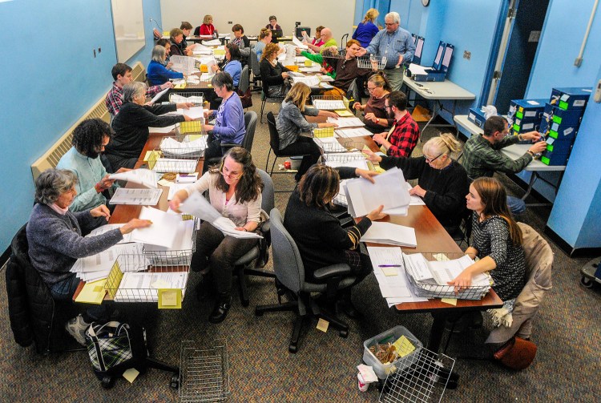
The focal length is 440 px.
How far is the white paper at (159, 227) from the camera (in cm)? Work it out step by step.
Endpoints: (131, 232), (175, 242)
Actual span ~ 25.6 cm
Span in pixels = sqrt((175 - 131)**2 + (242 - 232)**2) = 45 px
Depth = focal length * actual span / span in pixels = 440 * 25.6 / 45 = 250.3 cm
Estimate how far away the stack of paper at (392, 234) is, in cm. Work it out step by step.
Endpoints: (361, 237), (417, 244)
Actual span ~ 35.9 cm
Span in pixels = sqrt((417 - 361)**2 + (244 - 237)**2) = 56 px
Depth = focal length * actual span / span in pixels = 440 * 35.9 / 56 = 282.1 cm
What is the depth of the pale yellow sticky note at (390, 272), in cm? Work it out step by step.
Endpoints: (380, 269), (398, 268)
Actual span ~ 9.8 cm
Span in pixels = sqrt((398 - 380)**2 + (269 - 268)**2) = 18 px
Depth = focal length * actual span / span in pixels = 440 * 9.8 / 18 = 239.6 cm
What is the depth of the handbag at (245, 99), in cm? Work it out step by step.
Endpoints: (238, 88), (246, 108)
Actual span ~ 31.2 cm
Span in pixels = sqrt((246 - 238)**2 + (108 - 88)**2) = 22 px
Depth = focal length * actual span / span in pixels = 440 * 31.2 / 22 = 624.0 cm
